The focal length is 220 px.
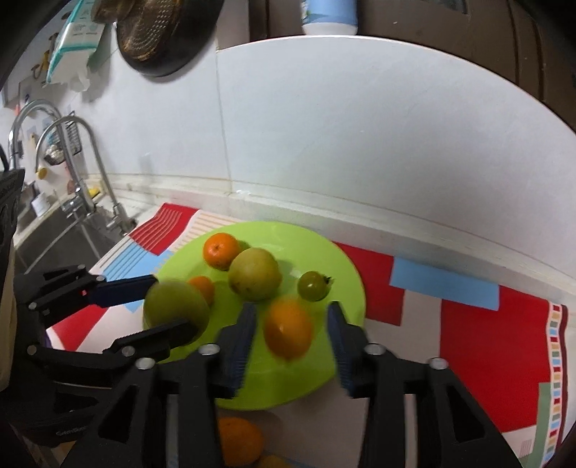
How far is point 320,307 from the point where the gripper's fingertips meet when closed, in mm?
78

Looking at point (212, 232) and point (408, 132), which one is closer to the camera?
point (408, 132)

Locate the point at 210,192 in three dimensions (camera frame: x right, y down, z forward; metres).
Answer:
(-0.121, -0.083, 0.311)

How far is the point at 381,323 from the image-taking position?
7.59 inches

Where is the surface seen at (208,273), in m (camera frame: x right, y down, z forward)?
(-0.093, 0.029, 0.236)

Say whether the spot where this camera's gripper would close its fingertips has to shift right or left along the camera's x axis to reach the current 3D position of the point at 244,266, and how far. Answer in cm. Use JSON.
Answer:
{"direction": "left", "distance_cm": 4.2}

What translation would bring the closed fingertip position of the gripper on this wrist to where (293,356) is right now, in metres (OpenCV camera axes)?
(0.000, 0.046, 0.023)

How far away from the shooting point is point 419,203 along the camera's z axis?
21.1 centimetres

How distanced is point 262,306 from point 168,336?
0.11 metres

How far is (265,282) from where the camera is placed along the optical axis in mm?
188

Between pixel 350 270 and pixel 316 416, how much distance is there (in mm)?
143

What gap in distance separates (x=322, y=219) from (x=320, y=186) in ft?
0.13

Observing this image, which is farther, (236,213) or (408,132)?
(236,213)

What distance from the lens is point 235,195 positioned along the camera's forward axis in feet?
0.98

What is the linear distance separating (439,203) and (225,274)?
0.25 meters

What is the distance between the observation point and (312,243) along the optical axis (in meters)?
0.25

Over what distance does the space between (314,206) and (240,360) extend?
216 millimetres

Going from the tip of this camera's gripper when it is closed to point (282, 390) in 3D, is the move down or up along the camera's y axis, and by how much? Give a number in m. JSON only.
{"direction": "down", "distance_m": 0.067}

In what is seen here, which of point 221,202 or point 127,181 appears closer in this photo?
point 221,202

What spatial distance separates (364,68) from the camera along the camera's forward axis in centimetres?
14.6

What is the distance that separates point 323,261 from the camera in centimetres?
23.4

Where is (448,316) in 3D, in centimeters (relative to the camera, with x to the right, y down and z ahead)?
(16.7, 7.4, 18.6)

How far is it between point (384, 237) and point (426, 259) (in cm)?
6.0

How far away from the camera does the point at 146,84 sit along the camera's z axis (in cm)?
22.6

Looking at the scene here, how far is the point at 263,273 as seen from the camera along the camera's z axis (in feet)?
0.62

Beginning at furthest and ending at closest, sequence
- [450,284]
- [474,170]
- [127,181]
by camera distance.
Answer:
[127,181] > [450,284] > [474,170]

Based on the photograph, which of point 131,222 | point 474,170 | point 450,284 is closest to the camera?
point 474,170
